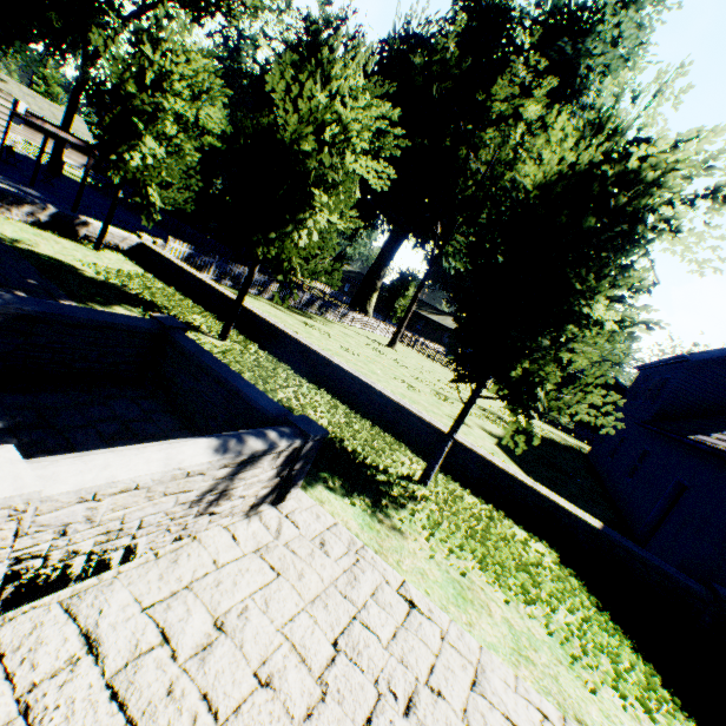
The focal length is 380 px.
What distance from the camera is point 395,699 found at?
3.13 metres

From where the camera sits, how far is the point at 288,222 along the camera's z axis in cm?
840

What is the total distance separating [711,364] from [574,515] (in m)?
14.0

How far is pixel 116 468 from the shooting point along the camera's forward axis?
104 inches

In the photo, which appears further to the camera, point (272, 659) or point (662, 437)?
point (662, 437)

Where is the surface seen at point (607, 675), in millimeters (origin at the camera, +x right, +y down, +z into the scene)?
(3073, 3937, 4732)

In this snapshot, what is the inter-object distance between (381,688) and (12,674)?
2561 mm

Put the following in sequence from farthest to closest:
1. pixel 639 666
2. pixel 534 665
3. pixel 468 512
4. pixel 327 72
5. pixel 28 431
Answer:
pixel 327 72 → pixel 468 512 → pixel 639 666 → pixel 534 665 → pixel 28 431

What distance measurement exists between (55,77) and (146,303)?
80.4 metres

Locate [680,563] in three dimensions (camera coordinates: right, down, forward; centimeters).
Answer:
(742, 470, 880)

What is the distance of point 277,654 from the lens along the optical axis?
3.01 metres

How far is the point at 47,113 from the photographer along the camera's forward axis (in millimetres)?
46622

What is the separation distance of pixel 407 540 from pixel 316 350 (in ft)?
22.0

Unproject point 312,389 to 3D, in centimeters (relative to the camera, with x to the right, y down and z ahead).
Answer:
(-134, 71, 1003)

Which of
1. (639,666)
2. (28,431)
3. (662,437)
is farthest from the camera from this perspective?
(662,437)

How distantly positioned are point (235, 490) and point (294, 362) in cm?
772

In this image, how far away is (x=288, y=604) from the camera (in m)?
3.50

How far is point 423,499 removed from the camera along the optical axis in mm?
7011

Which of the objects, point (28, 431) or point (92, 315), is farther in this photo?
point (92, 315)

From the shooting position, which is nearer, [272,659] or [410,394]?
[272,659]

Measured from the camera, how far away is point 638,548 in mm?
7577

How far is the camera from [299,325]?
1924 cm

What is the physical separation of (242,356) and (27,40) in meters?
54.1
